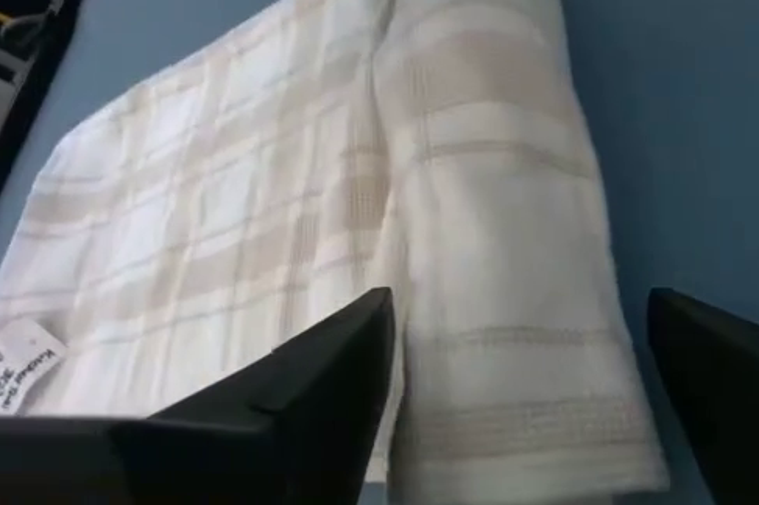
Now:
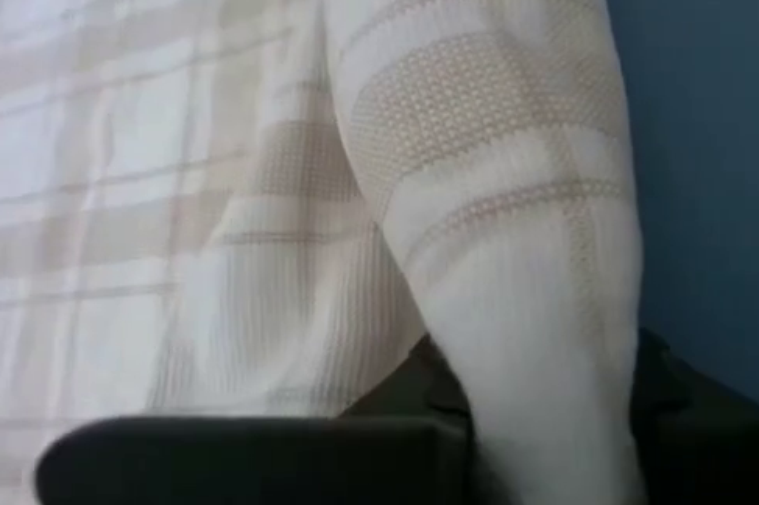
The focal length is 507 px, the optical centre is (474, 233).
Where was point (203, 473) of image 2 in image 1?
on the gripper
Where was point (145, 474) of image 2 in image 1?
on the gripper
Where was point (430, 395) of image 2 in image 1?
on the gripper
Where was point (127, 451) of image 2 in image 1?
on the gripper
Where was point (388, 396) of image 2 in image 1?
on the gripper
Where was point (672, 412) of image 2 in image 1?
on the gripper
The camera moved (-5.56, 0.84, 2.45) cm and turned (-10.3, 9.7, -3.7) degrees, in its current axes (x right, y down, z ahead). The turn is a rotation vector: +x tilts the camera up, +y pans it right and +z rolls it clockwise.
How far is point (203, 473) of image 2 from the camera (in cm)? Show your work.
Match in image 1: it moves with the camera, so can't triangulate
Depth ≈ 3.6 cm
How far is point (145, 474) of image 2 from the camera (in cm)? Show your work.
Match in image 1: it moves with the camera, so can't triangulate
Depth ≈ 3.6 cm
